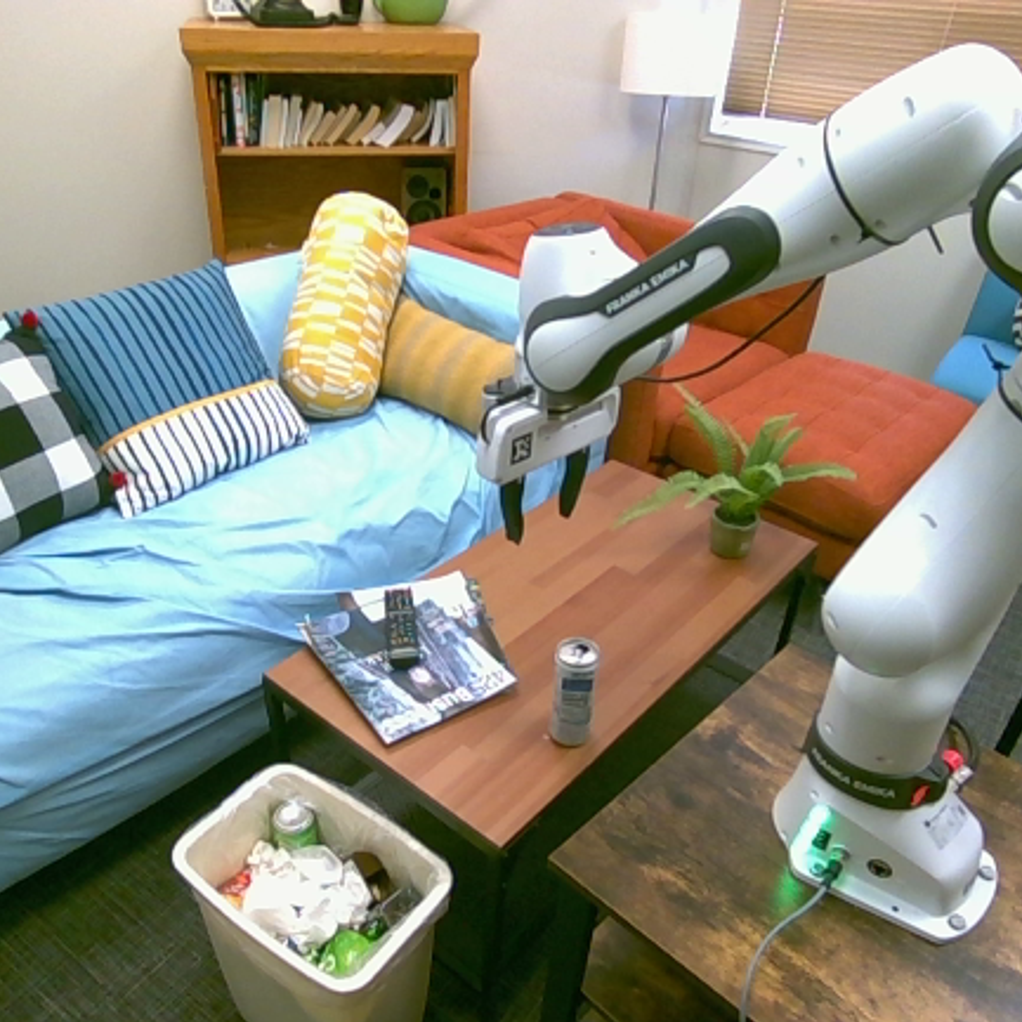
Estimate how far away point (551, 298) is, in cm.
91.8
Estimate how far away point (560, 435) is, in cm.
103.5
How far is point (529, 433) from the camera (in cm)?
100.1
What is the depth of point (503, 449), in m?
0.979
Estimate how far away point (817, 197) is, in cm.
68.7
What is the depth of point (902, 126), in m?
0.637
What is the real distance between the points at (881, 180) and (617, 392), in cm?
42.4
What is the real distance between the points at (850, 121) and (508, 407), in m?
0.412
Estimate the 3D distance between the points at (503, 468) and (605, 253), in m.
0.237
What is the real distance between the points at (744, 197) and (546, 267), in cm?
23.2
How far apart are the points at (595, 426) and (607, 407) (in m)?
0.025
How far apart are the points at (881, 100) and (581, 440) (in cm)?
47.6
